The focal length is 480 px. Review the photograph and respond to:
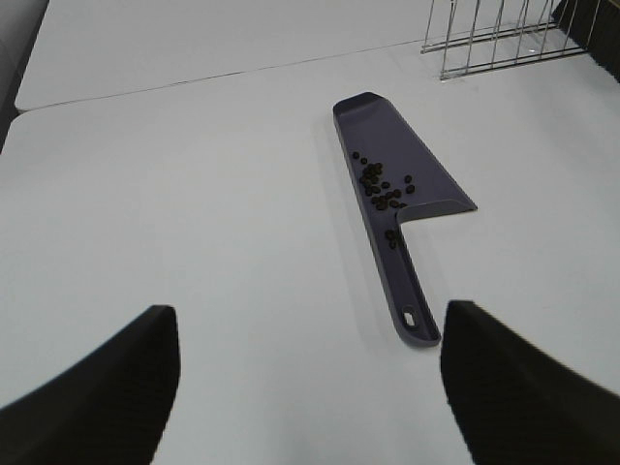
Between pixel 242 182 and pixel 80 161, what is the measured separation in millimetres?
199

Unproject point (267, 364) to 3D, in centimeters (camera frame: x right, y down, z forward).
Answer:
(-3.2, 12.2, 38.0)

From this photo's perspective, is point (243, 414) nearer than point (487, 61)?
Yes

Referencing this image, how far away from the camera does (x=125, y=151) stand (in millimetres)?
566

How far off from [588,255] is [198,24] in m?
0.630

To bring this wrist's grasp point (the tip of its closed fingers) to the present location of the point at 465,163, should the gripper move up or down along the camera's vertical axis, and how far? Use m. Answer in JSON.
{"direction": "up", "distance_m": 0.083}

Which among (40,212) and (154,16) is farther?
(154,16)

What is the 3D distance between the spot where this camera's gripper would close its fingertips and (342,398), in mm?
261

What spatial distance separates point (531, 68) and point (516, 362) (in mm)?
624

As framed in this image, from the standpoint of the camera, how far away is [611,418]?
71mm

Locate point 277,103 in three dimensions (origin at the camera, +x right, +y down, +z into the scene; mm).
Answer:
(-39, -138, 610)

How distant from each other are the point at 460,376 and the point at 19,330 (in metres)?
0.424

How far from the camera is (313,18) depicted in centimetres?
74.5

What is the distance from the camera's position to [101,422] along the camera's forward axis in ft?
0.257

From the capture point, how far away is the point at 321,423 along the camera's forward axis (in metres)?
0.347

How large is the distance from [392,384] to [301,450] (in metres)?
0.082

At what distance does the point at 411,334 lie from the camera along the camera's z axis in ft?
1.248

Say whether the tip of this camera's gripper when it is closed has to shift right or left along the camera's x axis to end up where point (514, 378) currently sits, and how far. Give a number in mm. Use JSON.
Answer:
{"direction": "right", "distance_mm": 37}

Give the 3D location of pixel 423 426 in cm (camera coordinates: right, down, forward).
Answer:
(8.1, 15.2, 33.9)

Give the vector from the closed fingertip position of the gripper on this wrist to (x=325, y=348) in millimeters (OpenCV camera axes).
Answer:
(13, 78, 264)

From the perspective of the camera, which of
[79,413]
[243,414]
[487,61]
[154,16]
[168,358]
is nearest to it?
[79,413]

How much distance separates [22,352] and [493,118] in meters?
0.531

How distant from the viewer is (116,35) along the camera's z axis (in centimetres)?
75.0

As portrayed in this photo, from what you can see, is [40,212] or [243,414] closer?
[243,414]

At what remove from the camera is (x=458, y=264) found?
1.410 feet

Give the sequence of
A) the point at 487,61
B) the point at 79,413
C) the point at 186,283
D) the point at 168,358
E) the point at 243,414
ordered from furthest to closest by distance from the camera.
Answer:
the point at 487,61, the point at 186,283, the point at 243,414, the point at 168,358, the point at 79,413

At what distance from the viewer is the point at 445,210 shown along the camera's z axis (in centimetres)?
47.3
